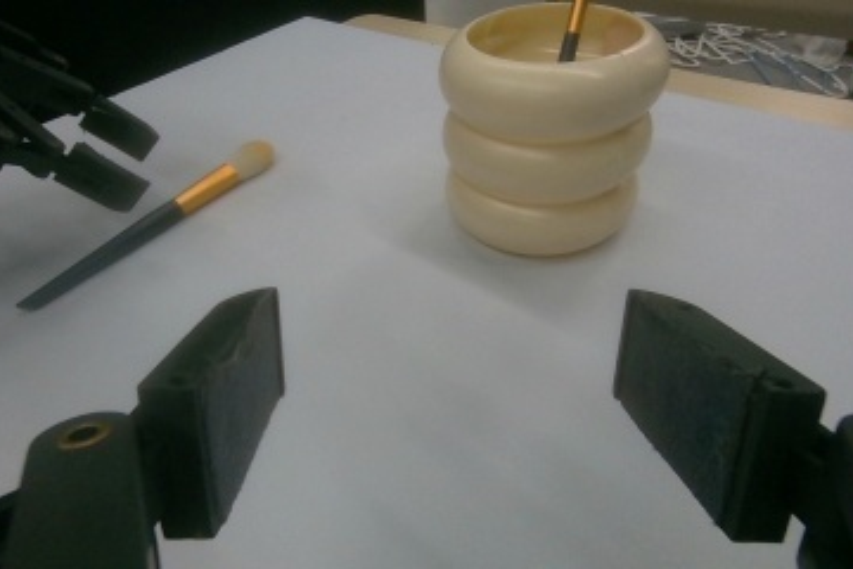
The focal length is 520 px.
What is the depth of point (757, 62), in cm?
192.1
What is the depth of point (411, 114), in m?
0.403
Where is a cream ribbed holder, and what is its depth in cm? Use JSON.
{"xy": [550, 131], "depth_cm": 21.8}
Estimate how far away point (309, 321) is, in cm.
25.6
